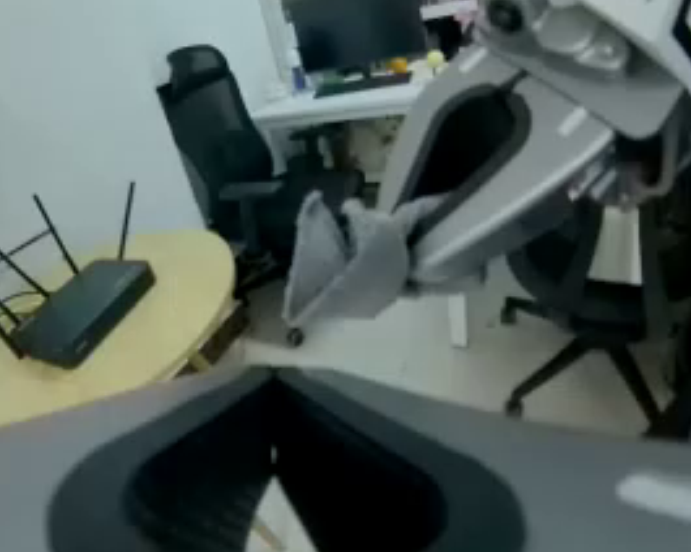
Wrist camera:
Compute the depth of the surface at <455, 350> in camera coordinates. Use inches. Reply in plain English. Relative to the camera, the surface at <455, 350> sits at a depth of 55.5 inches.
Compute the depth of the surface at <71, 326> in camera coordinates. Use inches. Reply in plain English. Relative to the camera, the surface at <71, 326> sits at a depth of 20.9 inches.
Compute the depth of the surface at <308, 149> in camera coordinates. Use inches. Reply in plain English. Relative to the camera, the surface at <308, 149> sits at a depth of 80.8 inches.
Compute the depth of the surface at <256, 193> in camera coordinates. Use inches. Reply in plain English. Relative to the camera, the surface at <256, 193> sits at a depth of 46.9 inches.
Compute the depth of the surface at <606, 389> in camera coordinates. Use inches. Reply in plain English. Relative to the camera, the surface at <606, 389> sits at a depth of 46.5 inches.
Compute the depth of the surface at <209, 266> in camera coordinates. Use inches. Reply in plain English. Relative to the camera, the surface at <209, 266> sits at a depth of 27.3 inches.
